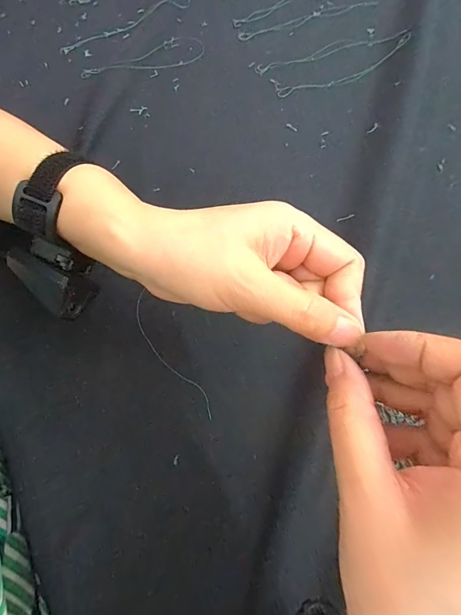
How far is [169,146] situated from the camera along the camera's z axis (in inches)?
12.34

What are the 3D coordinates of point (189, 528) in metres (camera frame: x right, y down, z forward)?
(-0.039, 0.166, 0.312)

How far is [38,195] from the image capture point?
18.9cm

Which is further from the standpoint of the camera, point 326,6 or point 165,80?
point 326,6

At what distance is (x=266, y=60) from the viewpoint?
341 mm

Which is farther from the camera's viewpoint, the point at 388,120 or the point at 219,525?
the point at 388,120

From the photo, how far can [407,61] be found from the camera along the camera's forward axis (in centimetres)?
35.5

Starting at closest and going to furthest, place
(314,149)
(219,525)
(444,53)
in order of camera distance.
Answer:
(219,525), (314,149), (444,53)

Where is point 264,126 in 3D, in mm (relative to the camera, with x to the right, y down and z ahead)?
(29, -177, 326)

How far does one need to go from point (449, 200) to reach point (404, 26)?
0.201 m

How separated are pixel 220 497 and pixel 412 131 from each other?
0.361 metres

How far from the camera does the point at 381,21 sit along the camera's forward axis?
0.366 m

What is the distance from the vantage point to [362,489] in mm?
153

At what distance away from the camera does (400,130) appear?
0.340 meters

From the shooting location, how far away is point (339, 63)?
352mm

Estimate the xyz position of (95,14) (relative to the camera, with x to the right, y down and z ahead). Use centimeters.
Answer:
(-15.0, -32.7, 32.7)

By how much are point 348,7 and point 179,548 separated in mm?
545

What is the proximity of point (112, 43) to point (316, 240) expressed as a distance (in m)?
0.329

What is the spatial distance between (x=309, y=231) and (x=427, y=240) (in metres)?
0.180

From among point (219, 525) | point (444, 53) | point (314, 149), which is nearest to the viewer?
point (219, 525)

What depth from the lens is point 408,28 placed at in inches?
14.21

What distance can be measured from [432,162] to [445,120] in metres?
0.052

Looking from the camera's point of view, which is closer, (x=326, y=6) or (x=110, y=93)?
(x=110, y=93)
